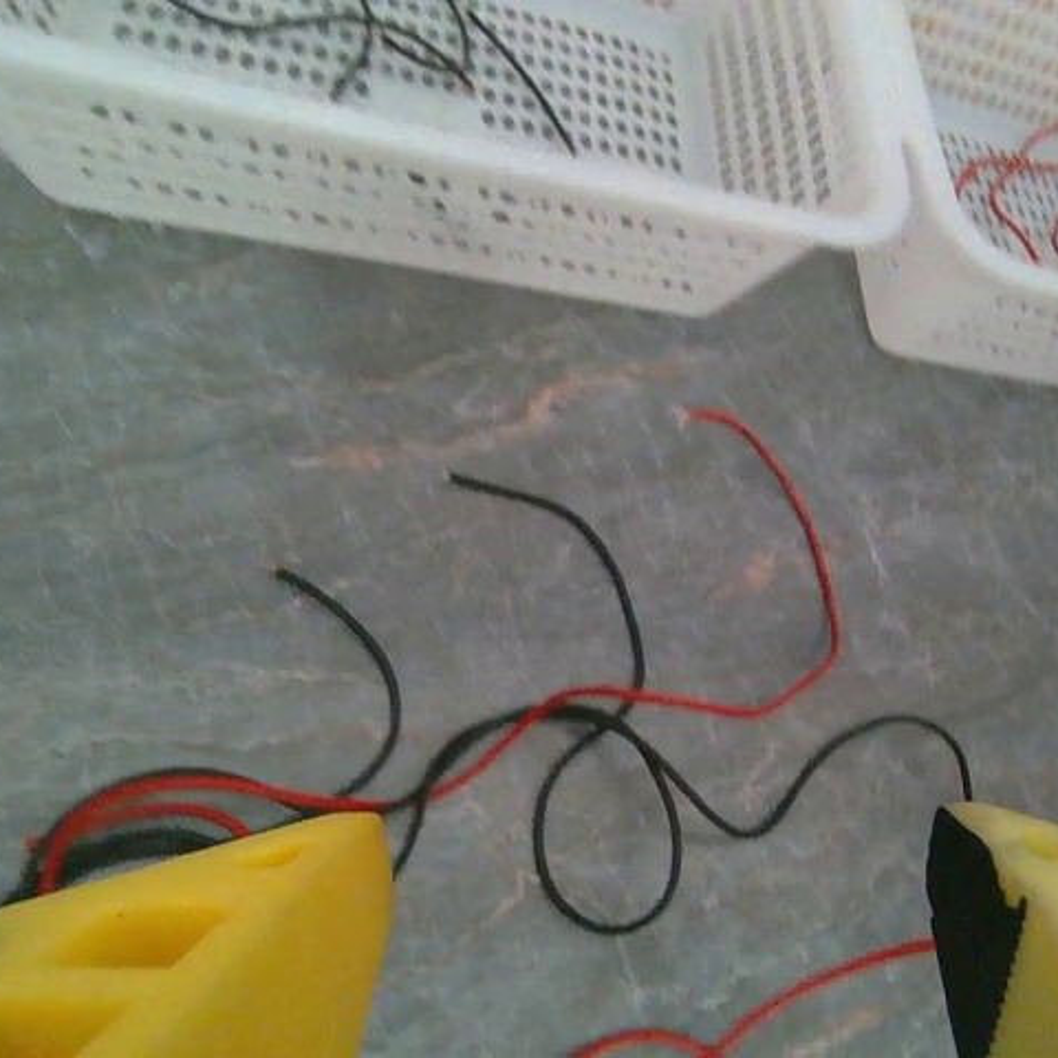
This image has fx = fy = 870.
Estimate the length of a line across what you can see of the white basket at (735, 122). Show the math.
Physical size ≈ 31.4 cm
Edges: (9, 157), (902, 157)
Size in the image = 902 - 9 = 893 px
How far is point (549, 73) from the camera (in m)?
0.430
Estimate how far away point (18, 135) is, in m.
0.272
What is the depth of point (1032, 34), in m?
0.504
